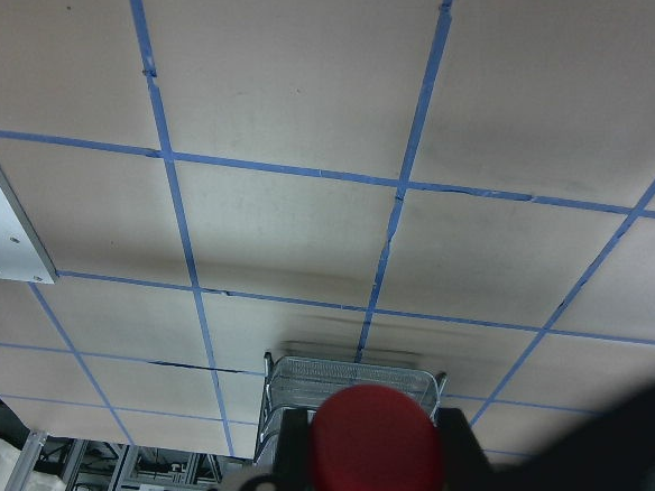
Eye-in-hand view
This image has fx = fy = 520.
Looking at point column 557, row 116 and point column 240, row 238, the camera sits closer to point column 557, row 116.
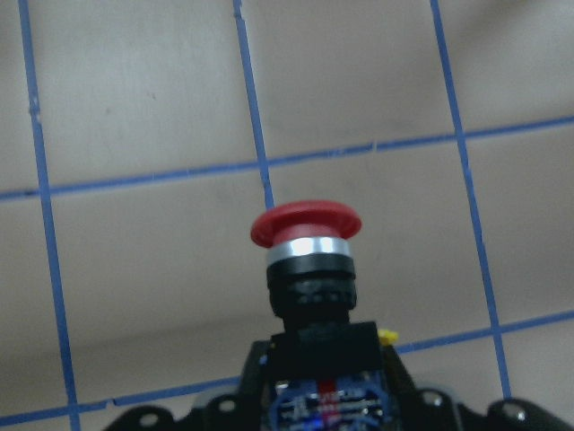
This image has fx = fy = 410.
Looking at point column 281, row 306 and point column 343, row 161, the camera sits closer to point column 281, row 306.
